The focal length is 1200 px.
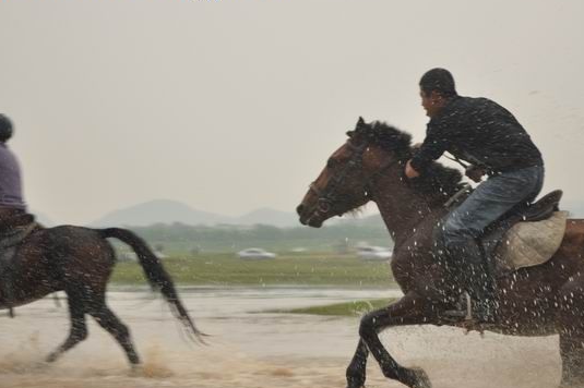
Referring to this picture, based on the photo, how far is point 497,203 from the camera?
364 inches

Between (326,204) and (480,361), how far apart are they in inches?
129

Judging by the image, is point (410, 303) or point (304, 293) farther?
point (304, 293)

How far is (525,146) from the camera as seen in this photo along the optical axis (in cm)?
940

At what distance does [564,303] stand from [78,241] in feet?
19.7

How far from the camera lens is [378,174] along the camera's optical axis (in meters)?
10.2

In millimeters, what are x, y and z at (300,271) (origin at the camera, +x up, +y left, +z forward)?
(-3244, -363, 50004)

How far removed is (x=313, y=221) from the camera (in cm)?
1051

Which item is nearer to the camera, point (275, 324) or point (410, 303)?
point (410, 303)

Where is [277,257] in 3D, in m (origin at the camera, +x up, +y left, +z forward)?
(-3.90, 0.87, 73.47)

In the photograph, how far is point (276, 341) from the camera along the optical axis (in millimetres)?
17136

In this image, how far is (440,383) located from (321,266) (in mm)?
43516

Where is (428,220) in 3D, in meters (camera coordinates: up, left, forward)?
(-0.22, -1.11, 9.75)

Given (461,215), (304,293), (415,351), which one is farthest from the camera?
(304,293)

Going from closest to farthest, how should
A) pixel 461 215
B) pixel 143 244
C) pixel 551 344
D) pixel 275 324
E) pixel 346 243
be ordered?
pixel 461 215, pixel 551 344, pixel 143 244, pixel 275 324, pixel 346 243

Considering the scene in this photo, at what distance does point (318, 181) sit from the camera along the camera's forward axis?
1046 cm

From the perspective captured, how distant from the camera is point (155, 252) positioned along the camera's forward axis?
46.7 ft

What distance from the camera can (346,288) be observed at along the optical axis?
3486cm

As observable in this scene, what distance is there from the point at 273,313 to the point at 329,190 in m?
13.1

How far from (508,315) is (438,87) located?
194 centimetres

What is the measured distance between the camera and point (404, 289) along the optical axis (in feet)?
32.0

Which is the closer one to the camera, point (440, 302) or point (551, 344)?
point (440, 302)

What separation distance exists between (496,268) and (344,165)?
1.79 metres
